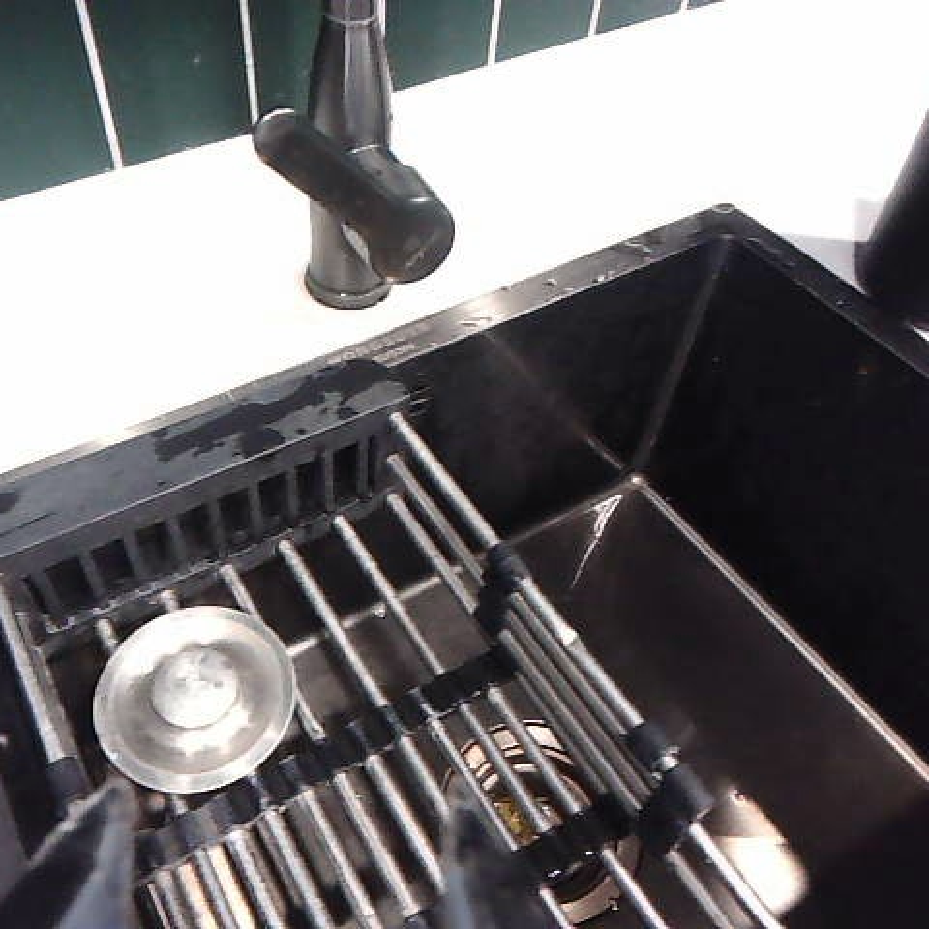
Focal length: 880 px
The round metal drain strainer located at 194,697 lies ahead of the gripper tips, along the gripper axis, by 21.4cm.
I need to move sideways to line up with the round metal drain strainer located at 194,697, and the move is 6.9cm left.
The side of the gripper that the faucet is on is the right.
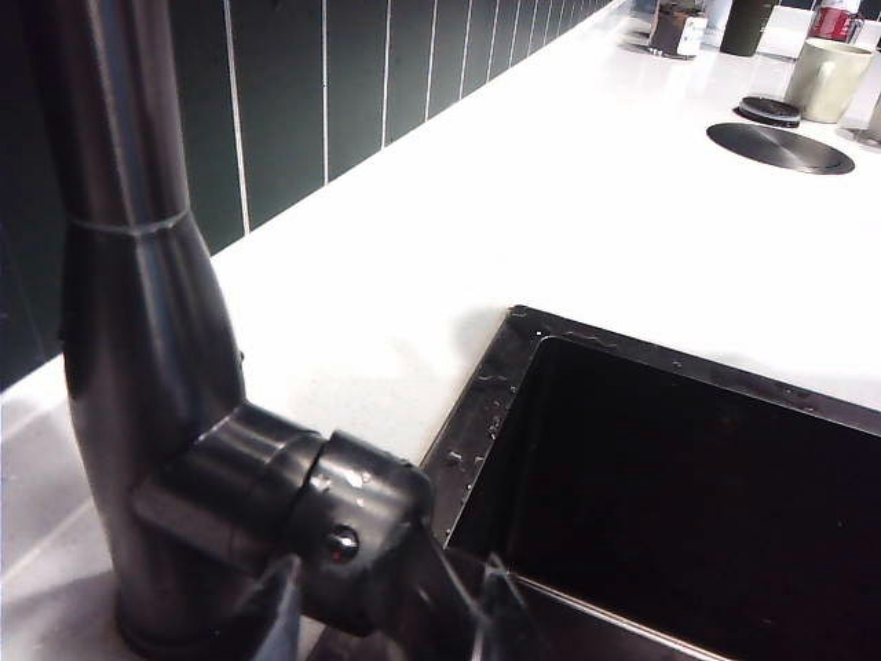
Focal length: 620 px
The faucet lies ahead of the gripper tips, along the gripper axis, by 4.1cm.
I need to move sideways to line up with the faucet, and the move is 4.0cm left.
